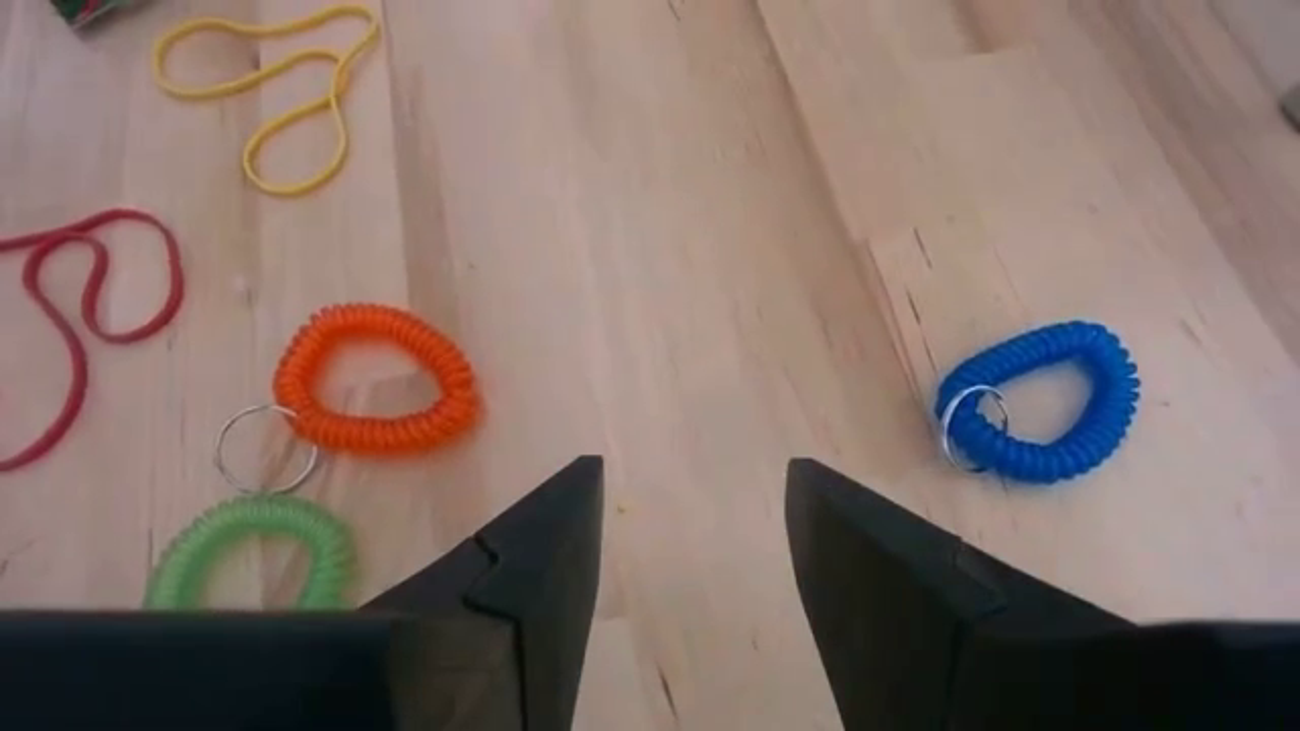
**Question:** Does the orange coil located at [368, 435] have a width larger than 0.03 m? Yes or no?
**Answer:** Yes

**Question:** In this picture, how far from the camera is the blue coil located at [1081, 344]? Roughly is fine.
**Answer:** Roughly 0.18 m

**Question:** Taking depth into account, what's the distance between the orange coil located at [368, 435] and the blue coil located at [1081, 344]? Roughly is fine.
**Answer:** Roughly 0.20 m

